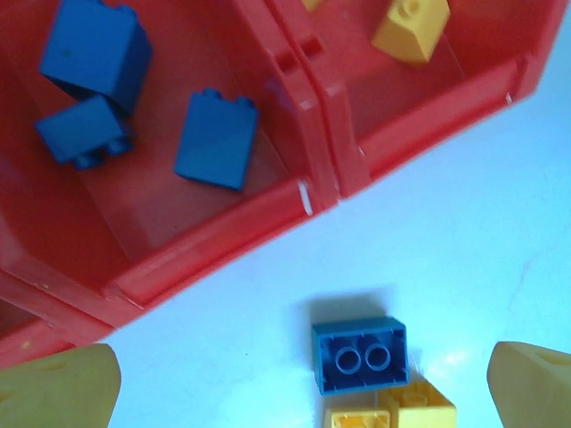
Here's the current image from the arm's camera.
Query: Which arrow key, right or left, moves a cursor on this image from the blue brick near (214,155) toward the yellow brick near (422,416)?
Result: right
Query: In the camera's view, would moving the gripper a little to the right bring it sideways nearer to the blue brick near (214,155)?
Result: no
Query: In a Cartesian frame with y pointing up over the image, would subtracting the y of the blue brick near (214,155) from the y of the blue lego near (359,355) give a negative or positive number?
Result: negative
